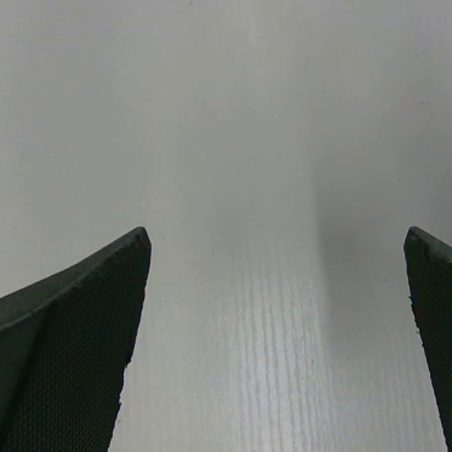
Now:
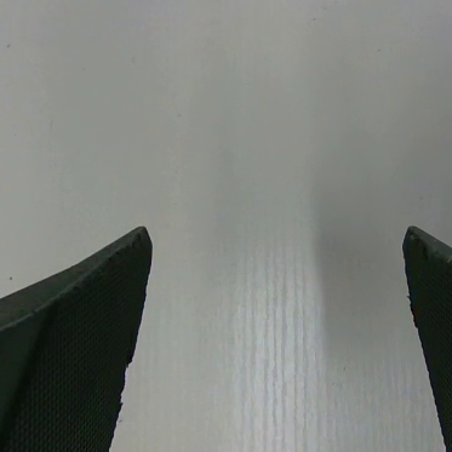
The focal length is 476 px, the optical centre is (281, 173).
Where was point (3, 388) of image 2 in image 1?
on the gripper
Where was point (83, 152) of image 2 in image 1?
[52, 178]
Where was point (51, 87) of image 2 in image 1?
[18, 119]
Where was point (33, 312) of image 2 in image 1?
on the gripper
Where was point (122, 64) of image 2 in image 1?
[86, 92]
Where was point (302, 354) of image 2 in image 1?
[271, 351]
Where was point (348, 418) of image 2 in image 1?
[318, 408]
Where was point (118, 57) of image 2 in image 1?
[81, 85]
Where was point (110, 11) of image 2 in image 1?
[71, 42]
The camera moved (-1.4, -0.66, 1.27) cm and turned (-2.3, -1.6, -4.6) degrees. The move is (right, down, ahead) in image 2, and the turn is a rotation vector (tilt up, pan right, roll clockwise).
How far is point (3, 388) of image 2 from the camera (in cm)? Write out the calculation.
Same point in image 1: it moves with the camera, so can't triangulate
Depth by eye ≈ 7.1 cm
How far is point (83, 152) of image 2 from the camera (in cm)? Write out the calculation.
Same point in image 1: (52, 178)
Lens distortion: small
With the camera's turn undone = (52, 178) rotated by (2.3, 1.6, 4.6) degrees = (69, 141)
Parallax in x = 69 − 83 = -14 px
Pixels from centre = 69 − 281 = -212 px
Depth = (focal length × move right − pixels from centre × move ahead) / parallax = (476 × (-1.4) − (-212) × 1.27) / (-14) = (-666.4 − (-269.24)) / (-14) = -397.16 / (-14) = 28.4 cm
